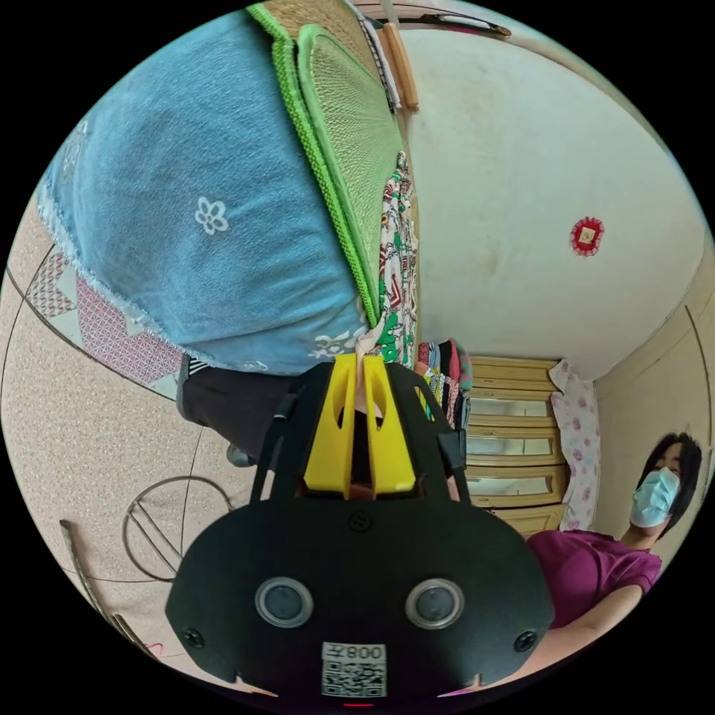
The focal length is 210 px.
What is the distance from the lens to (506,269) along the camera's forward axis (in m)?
1.379

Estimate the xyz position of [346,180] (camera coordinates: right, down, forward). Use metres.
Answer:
(-0.011, -0.146, 0.129)

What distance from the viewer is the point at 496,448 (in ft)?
6.666

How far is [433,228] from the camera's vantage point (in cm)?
128.4

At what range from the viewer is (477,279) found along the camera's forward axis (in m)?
1.576

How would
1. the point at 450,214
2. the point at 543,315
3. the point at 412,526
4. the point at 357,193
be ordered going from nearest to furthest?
1. the point at 412,526
2. the point at 357,193
3. the point at 450,214
4. the point at 543,315

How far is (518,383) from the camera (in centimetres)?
219.6

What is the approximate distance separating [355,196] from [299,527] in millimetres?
222

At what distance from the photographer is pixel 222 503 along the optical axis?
0.715 meters

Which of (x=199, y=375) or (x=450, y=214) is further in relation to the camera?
(x=450, y=214)

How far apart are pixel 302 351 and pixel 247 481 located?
1.013 meters

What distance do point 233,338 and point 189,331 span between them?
0.071m

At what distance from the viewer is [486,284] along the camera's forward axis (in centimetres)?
158.5

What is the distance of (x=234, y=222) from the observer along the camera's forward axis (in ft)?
0.350

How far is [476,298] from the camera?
5.775 ft

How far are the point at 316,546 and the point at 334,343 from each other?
232mm

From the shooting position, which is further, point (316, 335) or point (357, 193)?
point (316, 335)

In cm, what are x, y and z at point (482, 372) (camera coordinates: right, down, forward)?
(157.0, 10.8, 241.7)

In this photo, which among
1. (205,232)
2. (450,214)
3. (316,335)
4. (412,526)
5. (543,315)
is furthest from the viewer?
(543,315)

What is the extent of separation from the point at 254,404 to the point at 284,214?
36.0 centimetres

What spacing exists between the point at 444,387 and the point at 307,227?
1436 mm

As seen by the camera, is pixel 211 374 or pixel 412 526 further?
pixel 211 374

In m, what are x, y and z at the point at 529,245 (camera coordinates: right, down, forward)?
(1.283, -0.895, 1.114)
